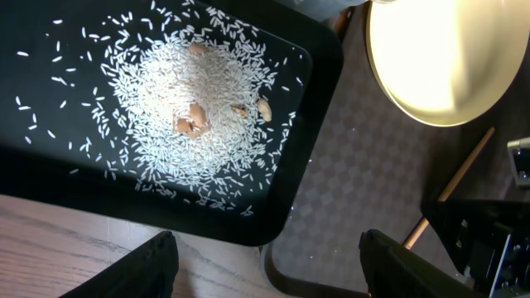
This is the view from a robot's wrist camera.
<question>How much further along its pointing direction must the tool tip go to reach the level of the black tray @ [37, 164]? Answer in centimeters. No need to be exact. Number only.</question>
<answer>11</answer>
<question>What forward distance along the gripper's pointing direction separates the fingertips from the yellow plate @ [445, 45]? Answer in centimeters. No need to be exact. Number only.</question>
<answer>22</answer>
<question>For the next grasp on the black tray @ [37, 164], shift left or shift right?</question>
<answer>left</answer>
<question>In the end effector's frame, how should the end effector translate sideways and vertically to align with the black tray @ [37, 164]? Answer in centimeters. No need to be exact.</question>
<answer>left: 18, then down: 3</answer>
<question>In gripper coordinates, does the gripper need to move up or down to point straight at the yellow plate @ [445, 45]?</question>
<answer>up</answer>
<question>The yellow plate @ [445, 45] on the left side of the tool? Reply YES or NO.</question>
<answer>NO</answer>
